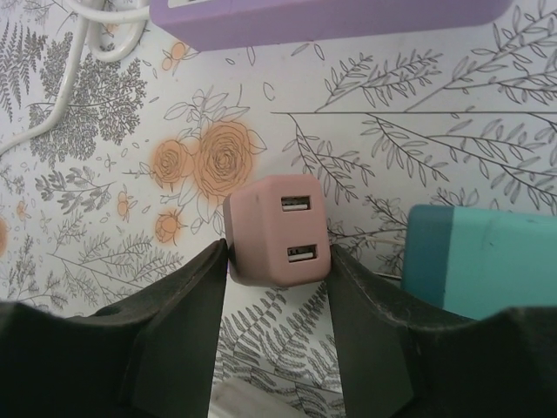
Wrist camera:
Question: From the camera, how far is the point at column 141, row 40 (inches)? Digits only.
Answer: 8.8

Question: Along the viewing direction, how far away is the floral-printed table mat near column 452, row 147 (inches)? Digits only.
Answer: 5.1

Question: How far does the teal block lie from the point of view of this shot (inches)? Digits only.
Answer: 3.9

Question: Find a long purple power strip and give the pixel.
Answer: column 323, row 17

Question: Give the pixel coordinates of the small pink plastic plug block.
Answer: column 278, row 231

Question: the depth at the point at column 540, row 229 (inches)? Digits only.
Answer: 3.7

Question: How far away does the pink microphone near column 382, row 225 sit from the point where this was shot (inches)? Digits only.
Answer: no pink microphone in view

